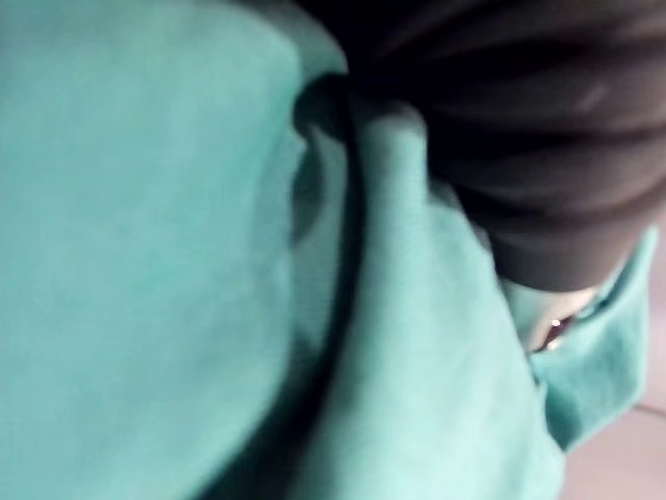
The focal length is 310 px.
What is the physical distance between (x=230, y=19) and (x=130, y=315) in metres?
0.050

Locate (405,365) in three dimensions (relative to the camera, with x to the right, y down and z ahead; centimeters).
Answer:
(1.2, 2.1, 6.3)

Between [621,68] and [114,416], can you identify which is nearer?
[114,416]

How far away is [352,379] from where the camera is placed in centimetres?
6.1

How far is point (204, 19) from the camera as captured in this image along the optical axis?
4.9 cm

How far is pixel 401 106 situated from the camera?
0.063m

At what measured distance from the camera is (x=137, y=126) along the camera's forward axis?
4.4cm

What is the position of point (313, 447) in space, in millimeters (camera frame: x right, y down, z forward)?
(-4, 27, 46)

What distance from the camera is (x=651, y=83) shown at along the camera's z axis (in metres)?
0.066

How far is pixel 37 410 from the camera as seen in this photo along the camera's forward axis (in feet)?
0.105

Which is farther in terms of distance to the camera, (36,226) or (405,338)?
(405,338)

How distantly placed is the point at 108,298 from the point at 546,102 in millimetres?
88

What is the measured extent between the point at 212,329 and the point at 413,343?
4.3 cm

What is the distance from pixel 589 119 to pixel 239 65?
0.073m

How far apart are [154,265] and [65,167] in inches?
0.62

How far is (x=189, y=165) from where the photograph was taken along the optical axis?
1.90 inches

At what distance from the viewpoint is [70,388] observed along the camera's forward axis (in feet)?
0.124

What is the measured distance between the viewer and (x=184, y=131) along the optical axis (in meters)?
0.047

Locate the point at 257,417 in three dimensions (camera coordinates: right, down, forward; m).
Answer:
(-0.013, 0.024, 0.047)
